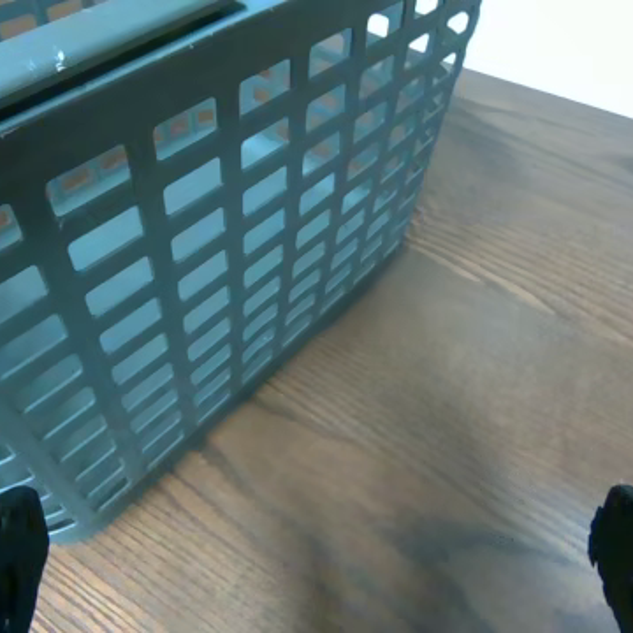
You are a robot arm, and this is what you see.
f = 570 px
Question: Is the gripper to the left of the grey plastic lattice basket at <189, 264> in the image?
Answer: No

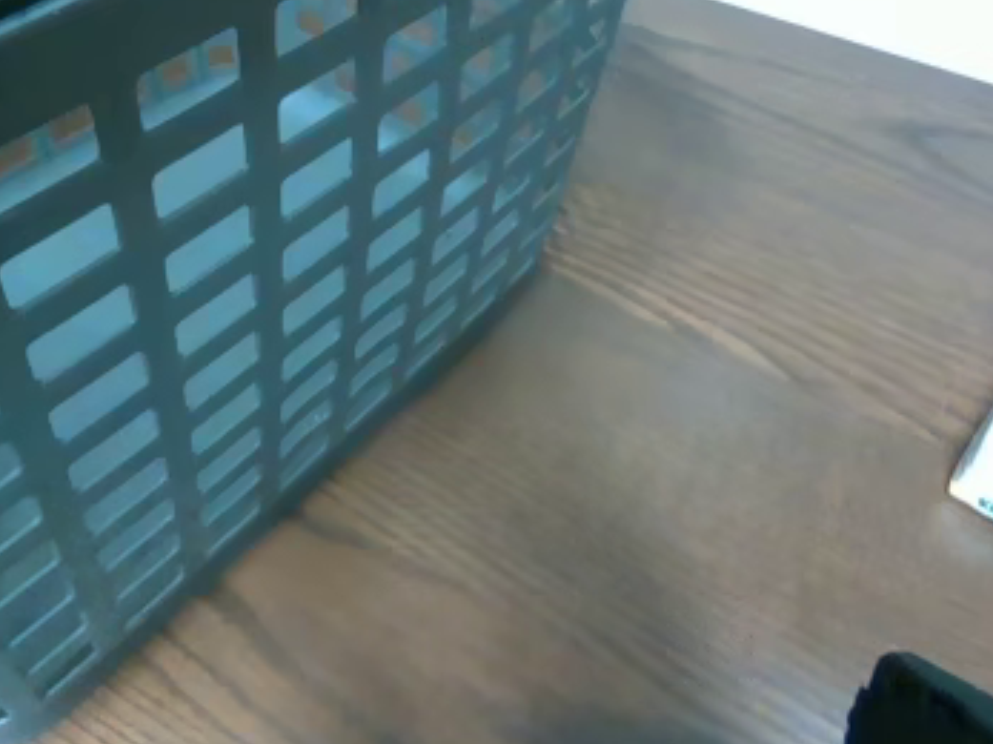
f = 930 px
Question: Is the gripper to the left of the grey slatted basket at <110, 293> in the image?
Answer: No

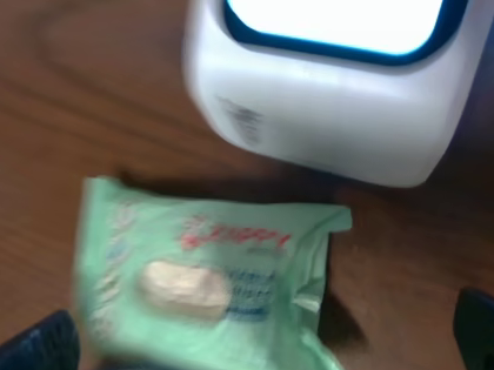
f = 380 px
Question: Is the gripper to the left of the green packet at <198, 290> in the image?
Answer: No

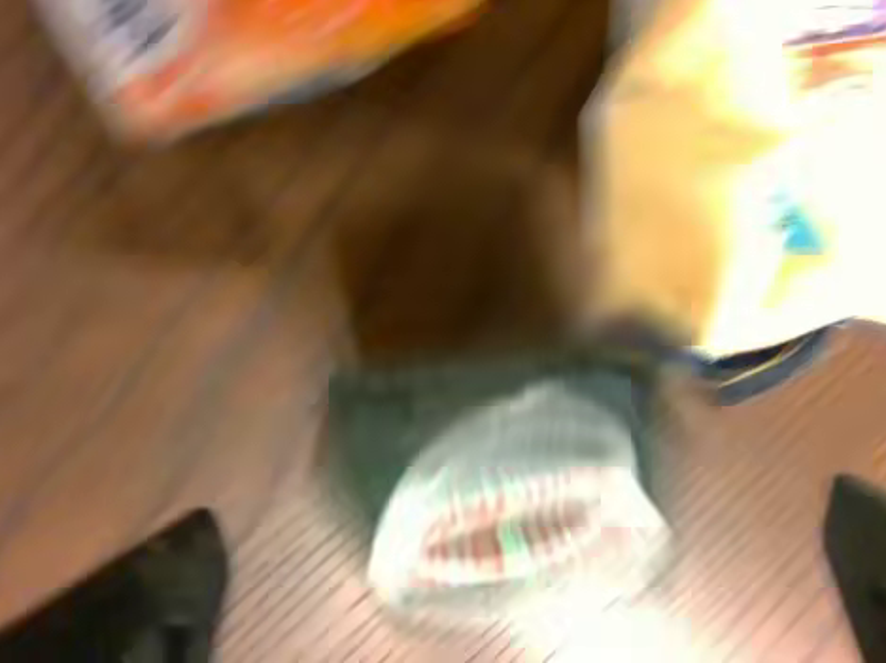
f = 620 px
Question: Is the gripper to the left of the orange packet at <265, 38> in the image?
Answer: No

